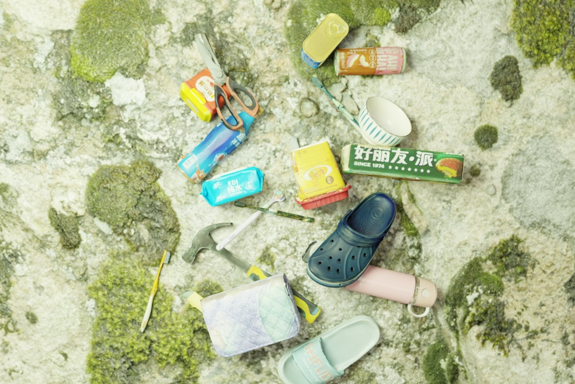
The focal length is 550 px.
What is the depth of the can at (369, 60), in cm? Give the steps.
Edge pixels: (333, 62), (406, 60)
Actual span across the line of sight ≈ 15.5 cm
Span in pixels = sqrt((406 - 333)^2 + (62 - 60)^2) = 73 px
Distance from the camera = focal length * actual span / span in pixels = 550 * 15.5 / 73 = 116.8 cm
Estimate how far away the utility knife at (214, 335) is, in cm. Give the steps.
Edge pixels: (188, 290), (225, 346)
Actual span across the line of sight ≈ 14.8 cm
Span in pixels = sqrt((225 - 188)^2 + (346 - 290)^2) = 67 px
Distance from the camera = focal length * actual span / span in pixels = 550 * 14.8 / 67 = 121.5 cm
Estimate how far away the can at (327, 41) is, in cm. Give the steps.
Edge pixels: (342, 18), (304, 61)
Actual span across the line of sight ≈ 12.1 cm
Span in pixels = sqrt((342 - 304)^2 + (61 - 18)^2) = 57 px
Distance from the camera = focal length * actual span / span in pixels = 550 * 12.1 / 57 = 116.8 cm
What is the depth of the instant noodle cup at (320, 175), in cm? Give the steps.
Edge pixels: (307, 145), (326, 204)
Actual span across the line of sight ≈ 13.0 cm
Span in pixels = sqrt((326 - 307)^2 + (204 - 145)^2) = 62 px
Distance from the camera = focal length * actual span / span in pixels = 550 * 13.0 / 62 = 115.3 cm
